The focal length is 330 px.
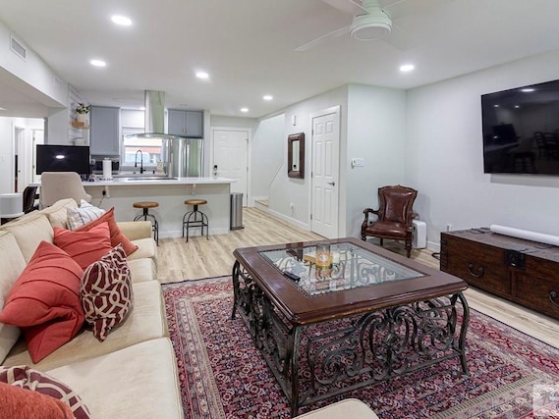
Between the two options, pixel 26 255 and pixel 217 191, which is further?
pixel 217 191

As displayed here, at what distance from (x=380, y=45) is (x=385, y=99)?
1.86 metres

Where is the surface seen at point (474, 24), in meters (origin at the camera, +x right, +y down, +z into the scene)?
(1.63, -1.56, 2.71)

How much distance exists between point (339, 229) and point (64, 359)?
4122 millimetres

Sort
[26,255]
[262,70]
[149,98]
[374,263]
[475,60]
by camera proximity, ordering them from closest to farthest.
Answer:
1. [26,255]
2. [374,263]
3. [475,60]
4. [262,70]
5. [149,98]

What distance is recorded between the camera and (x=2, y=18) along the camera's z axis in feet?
9.68

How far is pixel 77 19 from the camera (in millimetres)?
2900

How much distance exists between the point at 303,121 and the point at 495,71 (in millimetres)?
3159

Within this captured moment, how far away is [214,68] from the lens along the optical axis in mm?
4229

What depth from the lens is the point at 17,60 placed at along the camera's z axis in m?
3.37

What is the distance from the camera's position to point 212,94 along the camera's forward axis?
5.84m

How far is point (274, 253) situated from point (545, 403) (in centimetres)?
178

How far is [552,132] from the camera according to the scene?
10.2ft

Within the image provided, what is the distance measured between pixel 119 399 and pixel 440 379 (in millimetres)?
1643

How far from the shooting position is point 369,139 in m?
4.92

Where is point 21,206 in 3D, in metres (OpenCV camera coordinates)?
(-2.67, -0.03, 3.52)

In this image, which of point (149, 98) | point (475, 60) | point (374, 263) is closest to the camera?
point (374, 263)

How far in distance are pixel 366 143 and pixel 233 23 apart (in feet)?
8.96

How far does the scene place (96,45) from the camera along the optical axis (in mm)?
3518

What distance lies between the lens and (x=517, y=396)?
1684 millimetres

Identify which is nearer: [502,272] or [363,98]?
[502,272]

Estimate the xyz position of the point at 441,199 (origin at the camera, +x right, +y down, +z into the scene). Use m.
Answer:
(2.29, -0.14, 4.59)

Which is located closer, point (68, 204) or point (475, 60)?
point (68, 204)
